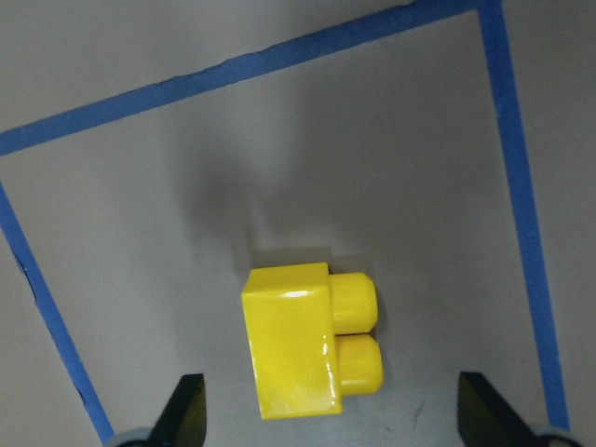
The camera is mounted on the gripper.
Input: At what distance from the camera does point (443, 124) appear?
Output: About 0.183 m
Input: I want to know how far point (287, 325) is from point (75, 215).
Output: About 0.113 m
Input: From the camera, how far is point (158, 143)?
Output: About 0.191 m
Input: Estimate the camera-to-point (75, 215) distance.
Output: About 0.202 m
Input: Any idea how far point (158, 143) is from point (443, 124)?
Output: About 0.124 m
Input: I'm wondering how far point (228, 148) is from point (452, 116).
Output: About 0.097 m
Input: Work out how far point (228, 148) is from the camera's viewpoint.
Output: About 0.190 m
